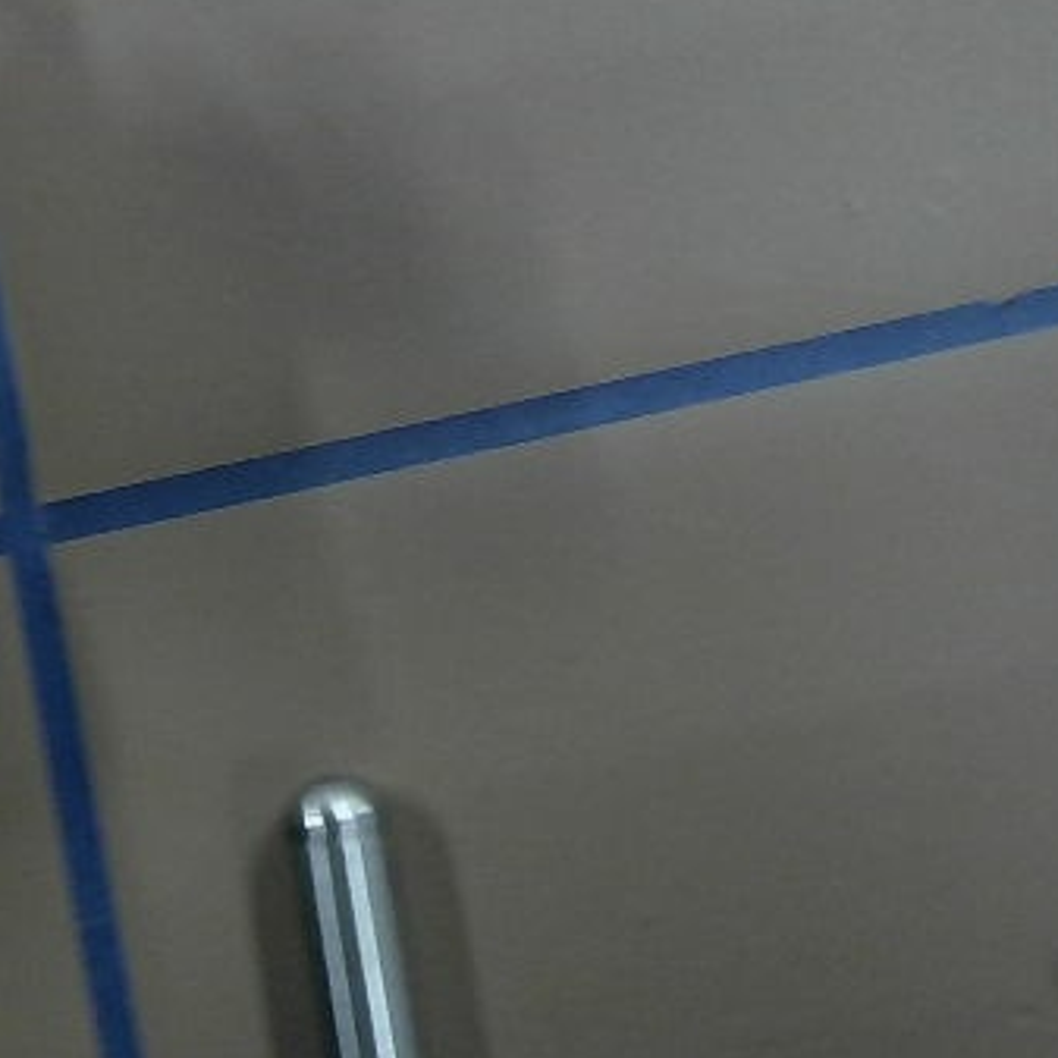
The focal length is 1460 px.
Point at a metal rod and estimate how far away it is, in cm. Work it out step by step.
Pixel: (350, 890)
Endpoints: (334, 1017), (408, 1005)
Size in pixels = √((408 − 334)² + (1017 − 1005)²) = 75 px
Actual size ≈ 1.7 cm
Depth = focal length × actual size / size in pixels = 1460 × 1.7 / 75 = 33.1 cm
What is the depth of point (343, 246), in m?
0.34
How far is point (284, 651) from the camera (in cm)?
34.1
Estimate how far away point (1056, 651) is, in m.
0.34
